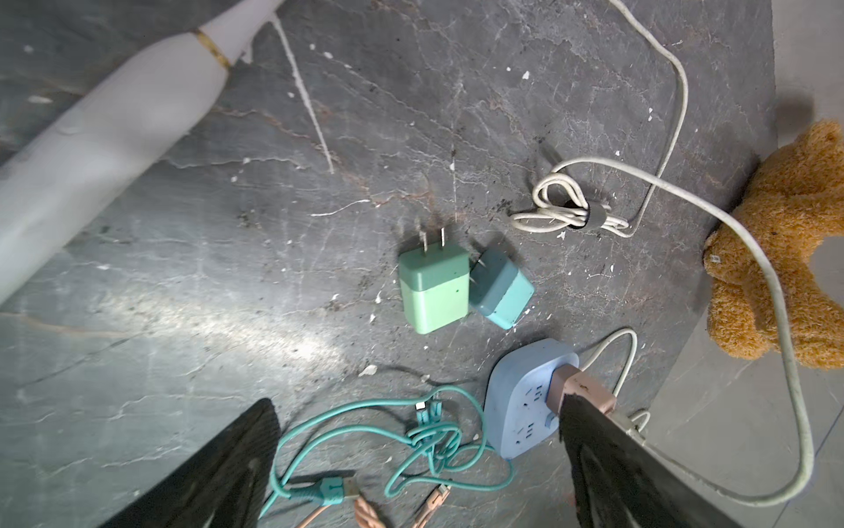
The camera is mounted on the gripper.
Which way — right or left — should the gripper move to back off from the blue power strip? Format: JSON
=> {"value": "left"}
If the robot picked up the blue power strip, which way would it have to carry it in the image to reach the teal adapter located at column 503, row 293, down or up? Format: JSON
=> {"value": "up"}
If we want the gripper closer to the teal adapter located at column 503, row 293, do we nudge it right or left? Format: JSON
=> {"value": "right"}
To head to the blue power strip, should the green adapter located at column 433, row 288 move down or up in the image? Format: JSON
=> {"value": "down"}
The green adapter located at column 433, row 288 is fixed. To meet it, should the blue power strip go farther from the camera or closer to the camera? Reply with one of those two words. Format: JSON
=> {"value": "closer"}
